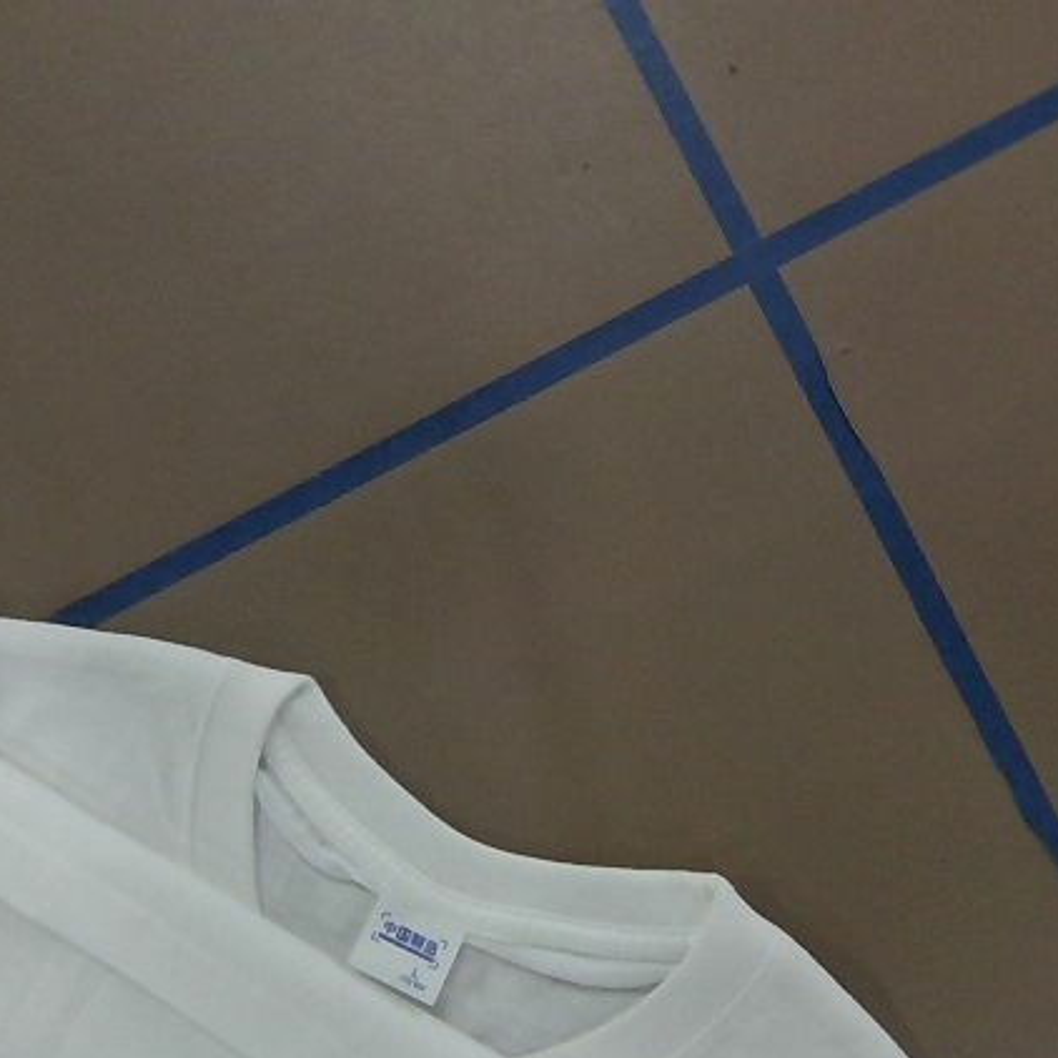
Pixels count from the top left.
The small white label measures 2.9 centimetres across.
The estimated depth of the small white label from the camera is 36.5 centimetres.
